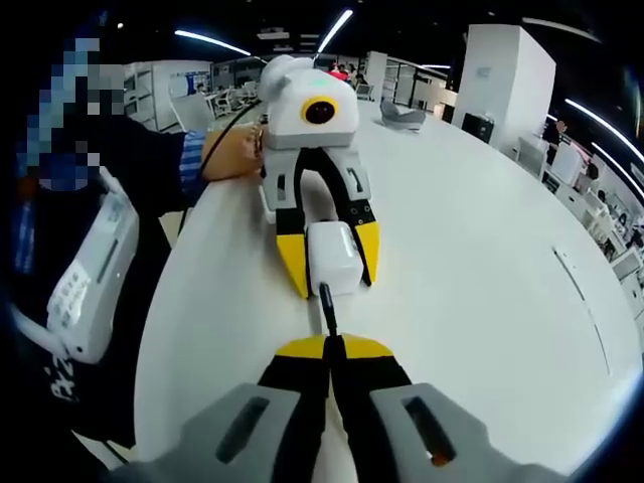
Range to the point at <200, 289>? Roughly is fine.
Maybe 6in.

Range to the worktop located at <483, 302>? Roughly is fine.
Maybe 6in.

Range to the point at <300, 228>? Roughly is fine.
Maybe 6in.

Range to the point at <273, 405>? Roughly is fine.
Maybe 2in.

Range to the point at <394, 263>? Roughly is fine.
Maybe 8in.

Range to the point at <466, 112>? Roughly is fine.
Maybe 88in.

